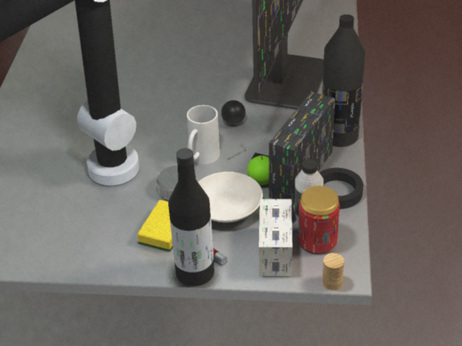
Looking through the camera, the bottle at (x=344, y=80) is about 187 centimeters away.
The distance from the camera to the ball at (x=233, y=112) comes out to 203 centimeters.
As for pixel (x=291, y=84) and the box at (x=275, y=238), the farther away is pixel (x=291, y=84).
The estimated distance from pixel (x=417, y=298) to the box at (x=275, y=238) is 135 centimeters.
The estimated depth of pixel (x=417, y=298) from the camera is 288 centimeters.
By my estimate, pixel (x=349, y=333) is 278 centimeters from the camera.
The actual distance between the bottle at (x=344, y=80) and the ball at (x=233, y=112) is close to 29 centimeters.
The distance between the lens and pixel (x=282, y=234) is 167 centimeters.
